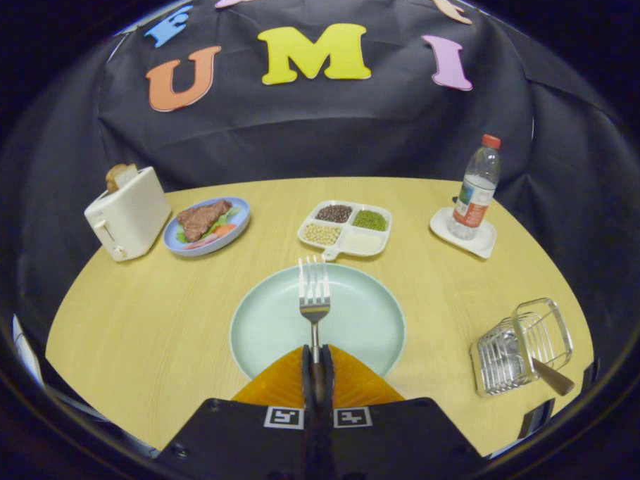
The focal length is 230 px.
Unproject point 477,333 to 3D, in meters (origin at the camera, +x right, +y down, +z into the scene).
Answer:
(0.212, 0.142, 0.223)

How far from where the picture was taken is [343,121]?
2.148 ft

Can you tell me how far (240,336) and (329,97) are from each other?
771mm

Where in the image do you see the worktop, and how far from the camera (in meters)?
[148, 321], 0.250 meters

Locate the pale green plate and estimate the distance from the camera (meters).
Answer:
[262, 328], 0.251 meters

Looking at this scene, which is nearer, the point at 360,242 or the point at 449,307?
the point at 449,307

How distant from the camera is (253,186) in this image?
2.156 feet

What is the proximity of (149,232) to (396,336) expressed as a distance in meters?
0.510

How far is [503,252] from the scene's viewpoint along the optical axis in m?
0.347

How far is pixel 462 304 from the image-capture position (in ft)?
0.886

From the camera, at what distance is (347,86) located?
57.3 cm

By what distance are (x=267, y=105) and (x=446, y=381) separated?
0.885 metres

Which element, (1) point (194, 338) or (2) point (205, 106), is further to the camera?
(2) point (205, 106)

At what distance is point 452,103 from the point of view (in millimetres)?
553

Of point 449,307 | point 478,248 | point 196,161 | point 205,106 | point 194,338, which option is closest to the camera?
point 194,338

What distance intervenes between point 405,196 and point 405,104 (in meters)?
0.404

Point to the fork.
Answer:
(313,293)

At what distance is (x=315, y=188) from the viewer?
0.617m

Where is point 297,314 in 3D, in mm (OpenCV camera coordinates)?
(-29, 107, 270)

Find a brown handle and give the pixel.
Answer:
[553,378]

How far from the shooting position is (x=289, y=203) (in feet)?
1.789
